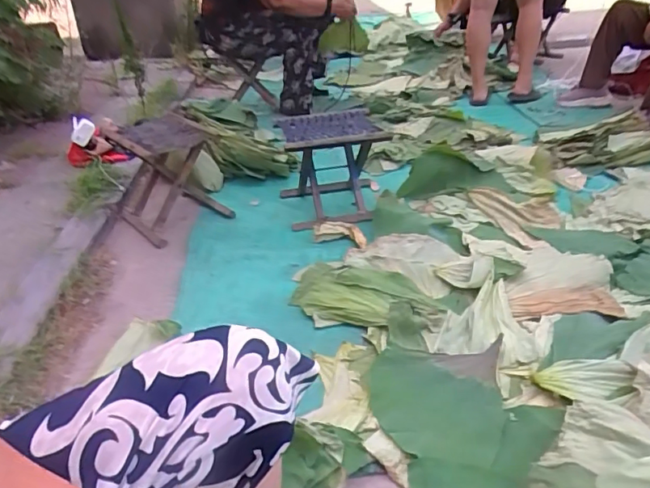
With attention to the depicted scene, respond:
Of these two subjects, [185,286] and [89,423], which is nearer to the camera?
[89,423]

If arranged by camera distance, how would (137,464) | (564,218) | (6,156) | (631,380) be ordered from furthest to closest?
(6,156) > (564,218) > (631,380) > (137,464)

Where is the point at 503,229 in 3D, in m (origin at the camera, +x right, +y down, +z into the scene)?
(0.501, -0.040, 1.476)

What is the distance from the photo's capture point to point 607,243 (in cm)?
133.7

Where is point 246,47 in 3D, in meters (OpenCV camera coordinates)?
(-0.315, -0.795, 2.121)

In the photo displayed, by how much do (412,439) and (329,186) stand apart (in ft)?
3.35

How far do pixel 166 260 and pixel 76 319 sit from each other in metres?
0.29

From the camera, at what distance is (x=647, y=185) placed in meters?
1.63

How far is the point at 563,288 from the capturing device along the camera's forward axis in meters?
1.21

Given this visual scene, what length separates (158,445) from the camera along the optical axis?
0.38m

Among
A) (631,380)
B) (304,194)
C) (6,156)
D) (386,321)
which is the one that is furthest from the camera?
(6,156)

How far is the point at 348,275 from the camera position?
1311 millimetres

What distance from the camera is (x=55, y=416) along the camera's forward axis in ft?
1.29

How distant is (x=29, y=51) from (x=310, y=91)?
3.874ft

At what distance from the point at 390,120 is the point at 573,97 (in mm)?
917

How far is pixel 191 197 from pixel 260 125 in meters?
0.56

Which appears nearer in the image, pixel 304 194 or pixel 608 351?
pixel 608 351

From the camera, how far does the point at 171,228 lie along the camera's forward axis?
152.8 centimetres

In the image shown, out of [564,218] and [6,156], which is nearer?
[564,218]

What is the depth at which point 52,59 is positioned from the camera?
7.633ft

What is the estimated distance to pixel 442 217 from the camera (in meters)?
1.52

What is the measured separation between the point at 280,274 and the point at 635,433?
82.0 centimetres

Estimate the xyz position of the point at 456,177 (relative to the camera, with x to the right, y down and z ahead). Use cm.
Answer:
(42.9, -21.8, 171.5)
